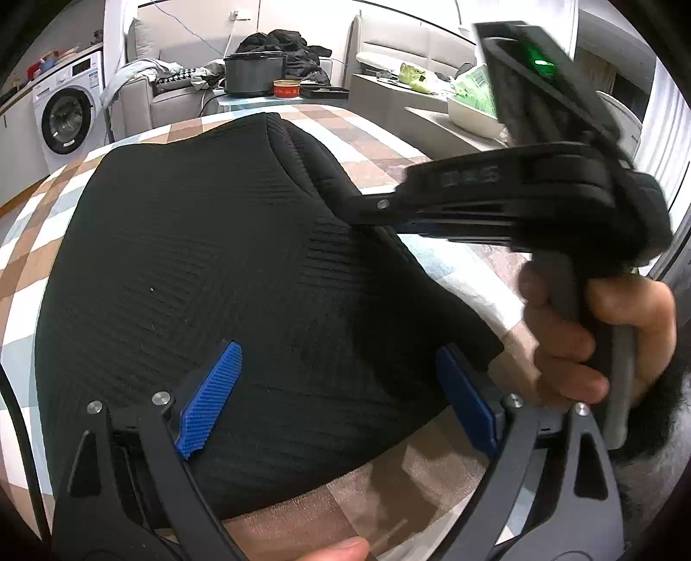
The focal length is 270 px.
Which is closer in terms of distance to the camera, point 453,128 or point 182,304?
point 182,304

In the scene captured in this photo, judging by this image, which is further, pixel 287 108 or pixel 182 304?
pixel 287 108

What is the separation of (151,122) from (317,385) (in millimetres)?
1989

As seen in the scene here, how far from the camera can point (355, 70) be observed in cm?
219.6

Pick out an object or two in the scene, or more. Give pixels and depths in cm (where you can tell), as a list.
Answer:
- dark pot (255, 74): 93.8 cm
- grey sofa (143, 93): 106.7 cm
- black tray (324, 92): 106.2 cm
- red bowl (286, 89): 100.5 cm
- white washing machine (67, 117)
- black ribbed garment (225, 276): 15.8 cm

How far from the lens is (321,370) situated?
0.418 feet

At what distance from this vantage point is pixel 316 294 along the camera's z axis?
15.6 centimetres

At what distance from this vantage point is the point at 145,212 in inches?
7.73

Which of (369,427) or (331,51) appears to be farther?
(331,51)

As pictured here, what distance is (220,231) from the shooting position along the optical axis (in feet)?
0.61

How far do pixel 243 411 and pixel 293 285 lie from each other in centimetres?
7.9

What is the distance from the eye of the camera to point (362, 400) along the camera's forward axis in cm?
11.8

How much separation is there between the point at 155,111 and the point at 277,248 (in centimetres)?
188.6

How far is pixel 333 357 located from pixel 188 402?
0.258ft

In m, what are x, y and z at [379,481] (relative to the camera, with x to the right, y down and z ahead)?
(0.021, 0.107, 0.105)

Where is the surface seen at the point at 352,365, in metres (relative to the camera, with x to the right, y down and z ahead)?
(0.008, 0.047, 0.131)

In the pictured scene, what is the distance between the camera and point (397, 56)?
7.341 feet

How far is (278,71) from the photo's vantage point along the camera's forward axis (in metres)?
1.00
